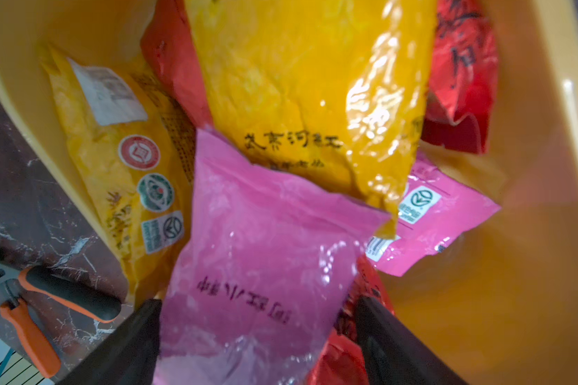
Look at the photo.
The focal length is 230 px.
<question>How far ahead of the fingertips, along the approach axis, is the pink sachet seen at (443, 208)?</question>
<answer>0.017 metres.</answer>
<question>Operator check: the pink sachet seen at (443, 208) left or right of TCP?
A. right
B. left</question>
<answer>A. right</answer>
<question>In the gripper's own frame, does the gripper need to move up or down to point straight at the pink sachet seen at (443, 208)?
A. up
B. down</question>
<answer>A. up</answer>
